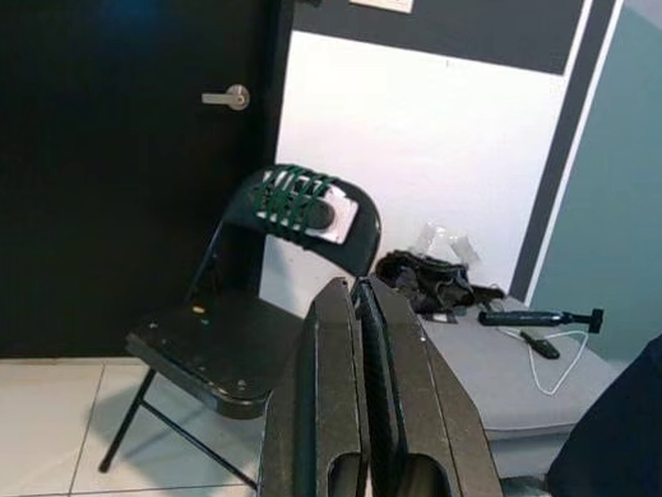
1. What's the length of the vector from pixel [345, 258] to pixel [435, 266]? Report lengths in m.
0.37 m
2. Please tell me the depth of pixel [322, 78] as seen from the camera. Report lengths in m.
1.23 m
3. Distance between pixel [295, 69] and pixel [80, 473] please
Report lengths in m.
1.03 m
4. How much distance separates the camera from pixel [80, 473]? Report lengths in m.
1.11 m
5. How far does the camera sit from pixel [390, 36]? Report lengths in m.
1.23 m
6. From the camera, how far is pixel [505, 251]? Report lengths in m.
1.52 m
